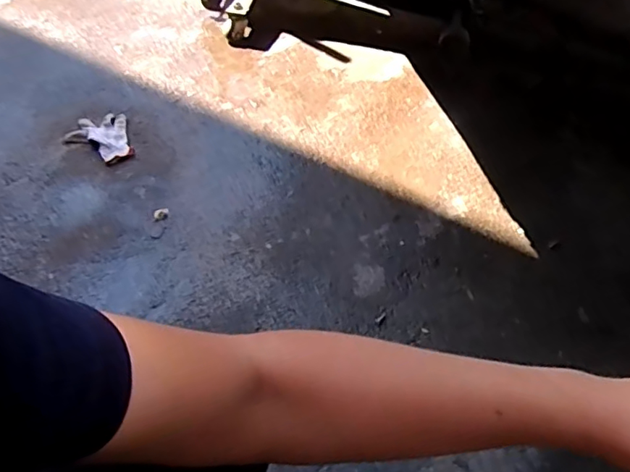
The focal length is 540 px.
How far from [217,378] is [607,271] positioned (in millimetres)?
896

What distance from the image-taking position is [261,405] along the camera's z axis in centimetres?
34.4

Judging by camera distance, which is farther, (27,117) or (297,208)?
(27,117)

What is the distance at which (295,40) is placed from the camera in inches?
57.45

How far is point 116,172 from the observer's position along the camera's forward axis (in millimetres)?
1150

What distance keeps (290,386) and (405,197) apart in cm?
81.0

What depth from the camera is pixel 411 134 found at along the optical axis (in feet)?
4.06

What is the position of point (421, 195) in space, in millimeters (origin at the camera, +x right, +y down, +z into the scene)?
(221, -84, 1119)

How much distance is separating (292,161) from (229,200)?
0.18m

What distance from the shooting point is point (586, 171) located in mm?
1192

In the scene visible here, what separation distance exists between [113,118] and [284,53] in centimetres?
47.9

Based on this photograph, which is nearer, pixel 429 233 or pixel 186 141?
pixel 429 233

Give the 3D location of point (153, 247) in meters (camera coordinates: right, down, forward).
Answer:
(-0.309, 0.022, 1.029)

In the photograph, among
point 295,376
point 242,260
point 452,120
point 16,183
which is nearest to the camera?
point 295,376

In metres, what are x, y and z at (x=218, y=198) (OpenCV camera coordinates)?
(-0.197, -0.076, 1.096)

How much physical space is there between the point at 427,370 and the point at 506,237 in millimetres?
761

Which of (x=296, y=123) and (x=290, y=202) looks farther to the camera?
(x=296, y=123)

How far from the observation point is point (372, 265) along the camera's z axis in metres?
1.01

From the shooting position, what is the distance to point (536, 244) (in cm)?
105.3

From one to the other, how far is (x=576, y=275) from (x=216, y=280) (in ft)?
2.19

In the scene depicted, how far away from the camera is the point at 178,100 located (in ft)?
4.30

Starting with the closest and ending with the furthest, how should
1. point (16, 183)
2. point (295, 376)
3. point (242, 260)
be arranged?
point (295, 376)
point (242, 260)
point (16, 183)

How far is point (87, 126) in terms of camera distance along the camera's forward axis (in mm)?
1218
